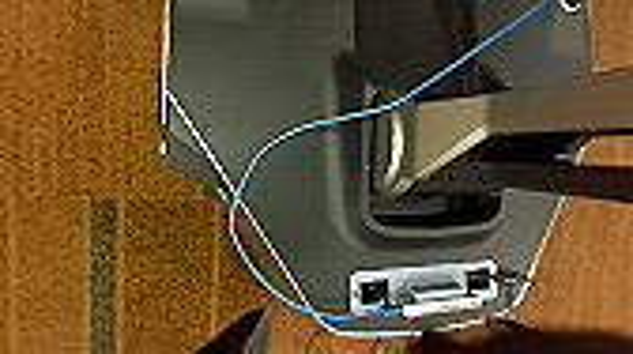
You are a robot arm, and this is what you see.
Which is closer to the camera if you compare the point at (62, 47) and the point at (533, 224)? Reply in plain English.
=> The point at (533, 224) is closer to the camera.
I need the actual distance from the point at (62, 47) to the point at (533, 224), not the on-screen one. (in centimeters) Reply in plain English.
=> I'd say 84.5 cm.
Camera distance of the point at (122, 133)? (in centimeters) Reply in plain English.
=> I'd estimate 64.5 cm.
